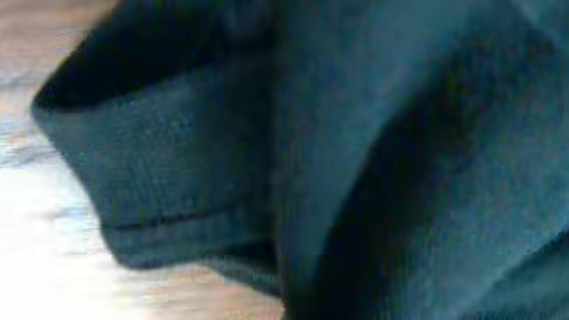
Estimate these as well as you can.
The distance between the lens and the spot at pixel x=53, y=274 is 3.9 inches.
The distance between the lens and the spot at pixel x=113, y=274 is 3.9 inches.
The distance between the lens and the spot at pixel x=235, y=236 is 3.8 inches.
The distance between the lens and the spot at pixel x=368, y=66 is 3.4 inches.
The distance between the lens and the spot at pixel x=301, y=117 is 3.5 inches.
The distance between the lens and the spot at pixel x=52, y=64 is 3.4 inches.
